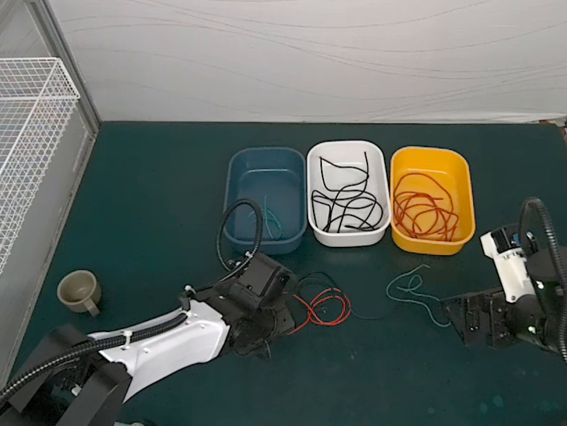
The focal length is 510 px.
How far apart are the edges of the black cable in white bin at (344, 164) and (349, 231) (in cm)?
17.0
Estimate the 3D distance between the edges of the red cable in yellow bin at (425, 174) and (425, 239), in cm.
16.3
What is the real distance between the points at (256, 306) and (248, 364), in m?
0.23
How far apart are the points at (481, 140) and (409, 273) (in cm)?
43.2
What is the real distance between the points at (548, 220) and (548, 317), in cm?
11.3
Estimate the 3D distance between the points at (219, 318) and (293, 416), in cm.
31.2
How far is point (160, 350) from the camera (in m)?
0.52
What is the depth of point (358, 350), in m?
0.88
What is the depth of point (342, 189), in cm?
106.9
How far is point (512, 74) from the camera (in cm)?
116.7
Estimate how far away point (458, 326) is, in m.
0.67
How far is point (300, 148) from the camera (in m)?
1.10
